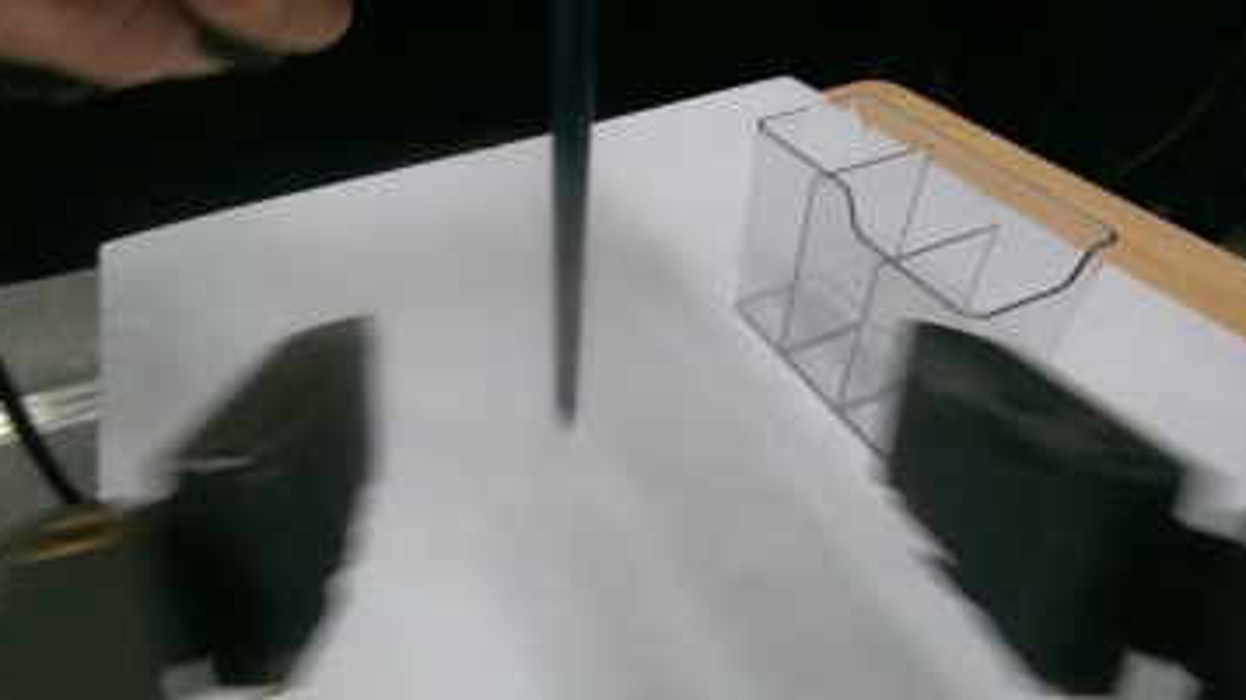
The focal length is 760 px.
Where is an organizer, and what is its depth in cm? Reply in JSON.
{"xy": [894, 190], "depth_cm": 31.8}
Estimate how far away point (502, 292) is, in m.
0.411
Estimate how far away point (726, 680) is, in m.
0.248
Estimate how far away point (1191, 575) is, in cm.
6.1
